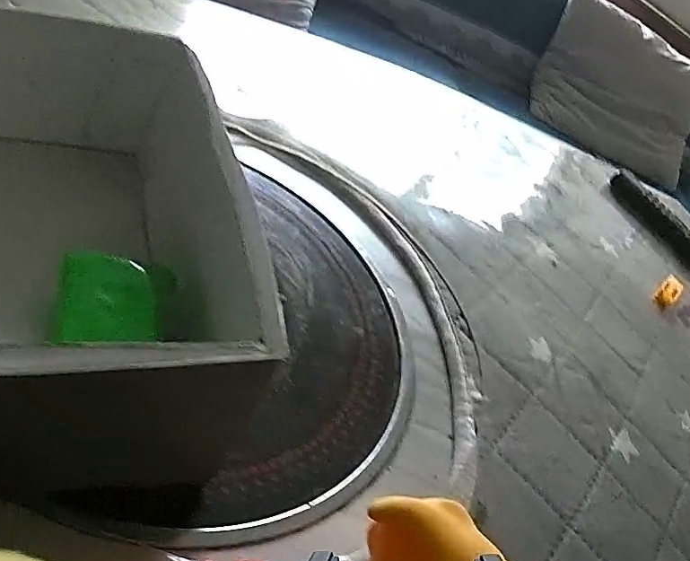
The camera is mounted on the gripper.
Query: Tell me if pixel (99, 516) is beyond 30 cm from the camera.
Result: No.
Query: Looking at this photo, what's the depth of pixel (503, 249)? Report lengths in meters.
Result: Estimated at 0.435 m.
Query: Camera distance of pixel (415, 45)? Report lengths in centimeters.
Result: Pixel (415, 45) sits about 181.2 cm away.
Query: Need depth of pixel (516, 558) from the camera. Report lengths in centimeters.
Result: Pixel (516, 558) sits about 25.2 cm away.
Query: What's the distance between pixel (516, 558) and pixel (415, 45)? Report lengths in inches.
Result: About 69.0 in apart.
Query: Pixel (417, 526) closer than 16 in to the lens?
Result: Yes.
